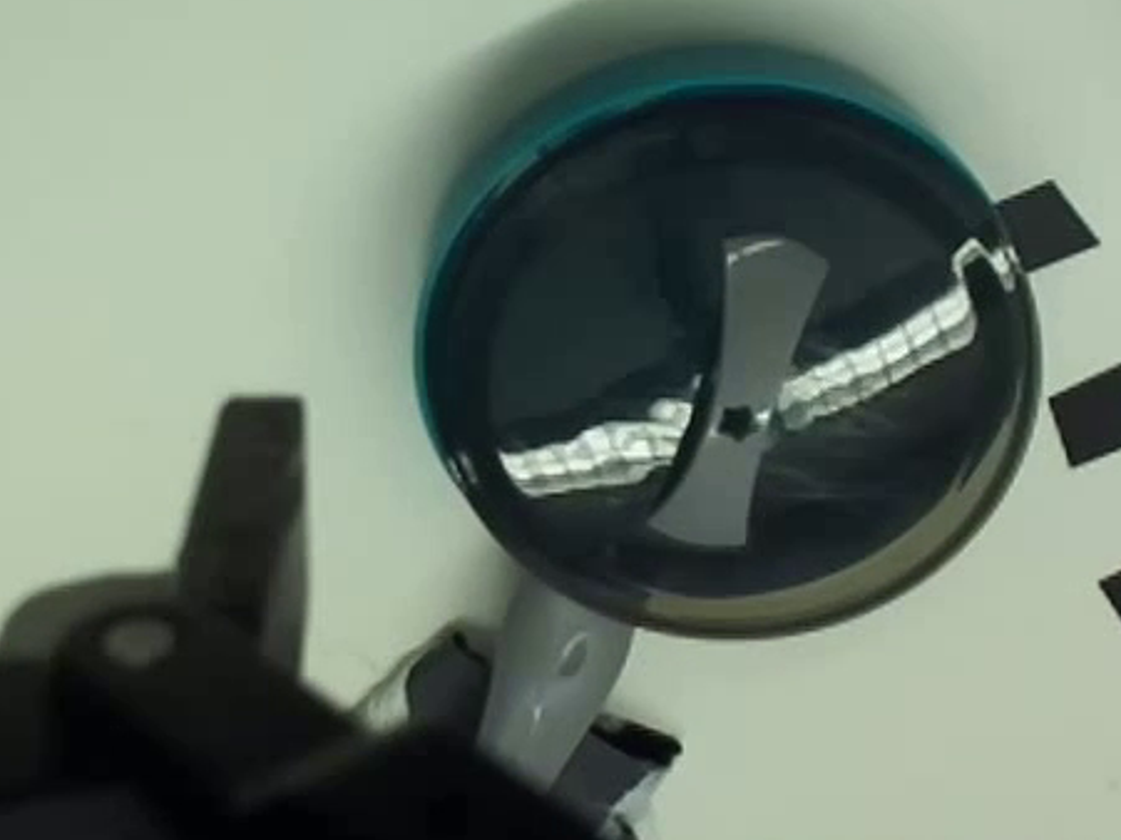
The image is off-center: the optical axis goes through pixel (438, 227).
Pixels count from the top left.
1. position of the black lid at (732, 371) wrt camera, x right, y up, z forward, units centimetres?
(5.4, -2.7, 33.5)
